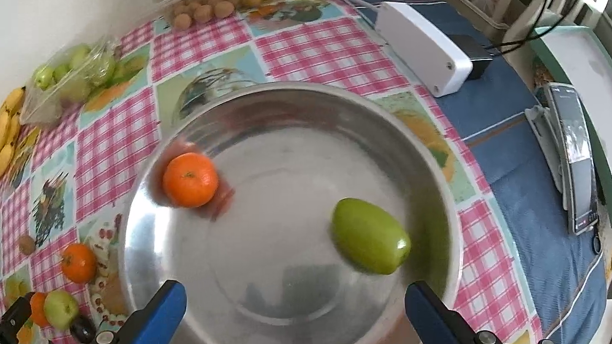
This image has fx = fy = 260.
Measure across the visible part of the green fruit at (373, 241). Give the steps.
True size: about 5.5 cm
Opposite edges: (335, 206), (400, 266)
Apparent size = sqrt((400 - 335)^2 + (266 - 206)^2) = 88 px
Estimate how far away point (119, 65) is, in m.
0.26
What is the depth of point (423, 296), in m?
0.09
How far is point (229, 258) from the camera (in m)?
0.18
